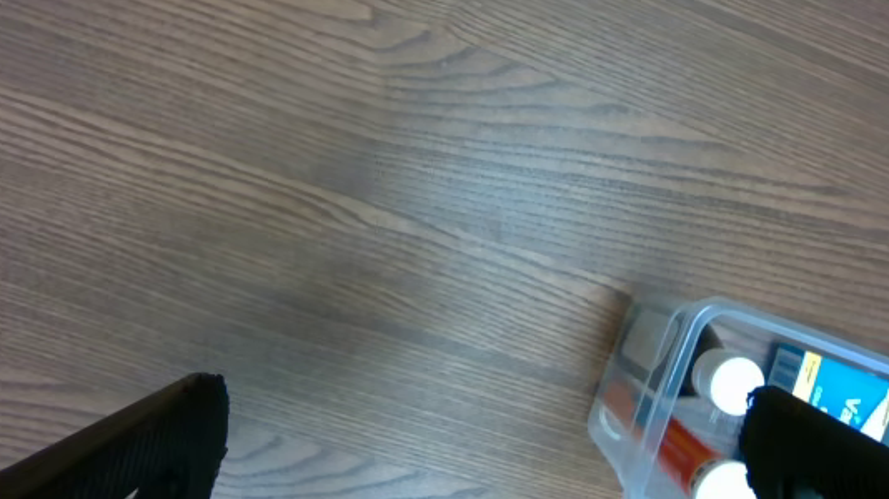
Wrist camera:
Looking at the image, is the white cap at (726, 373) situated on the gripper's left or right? right
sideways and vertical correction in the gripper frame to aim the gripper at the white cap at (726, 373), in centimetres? 12.3 right, 11.9 down
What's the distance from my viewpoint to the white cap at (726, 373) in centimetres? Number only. 27.1
